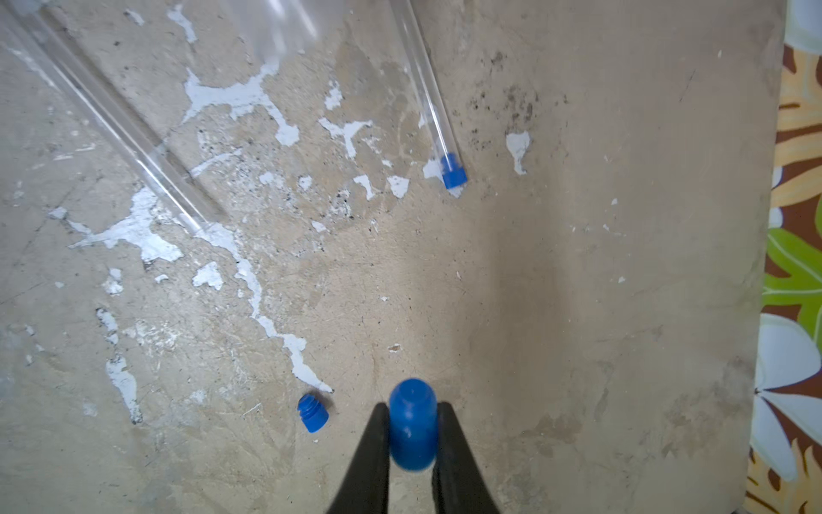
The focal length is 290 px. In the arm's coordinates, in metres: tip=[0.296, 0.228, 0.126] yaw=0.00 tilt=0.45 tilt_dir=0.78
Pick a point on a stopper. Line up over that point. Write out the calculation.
Stopper: pixel (413, 427)
Spot straight below the gripper: (411, 420)
Offset right in the image ≈ -0.004 m
Offset up in the image ≈ 0.009 m (as if seen from straight overhead; perspective puts the point's pixel below the landing spot)
Image right, in the arm's axes = (cos(yaw), sin(yaw)) = (cos(0.00), sin(0.00)) = (1.000, 0.000)
Image up, in the arm's axes = (-sin(yaw), cos(yaw)) = (0.000, 1.000)
Move = offset right × image right + offset up × image up = -0.004 × (1.000, 0.000) + 0.009 × (0.000, 1.000) = (-0.004, 0.009) m
Target = tip + move = (0.296, 0.228) + (-0.004, 0.009) = (0.292, 0.237) m
Distance to move = √((-0.004)² + 0.009²) = 0.010 m
Lined up before moving (within 0.02 m)? 0.010 < 0.02, so yes
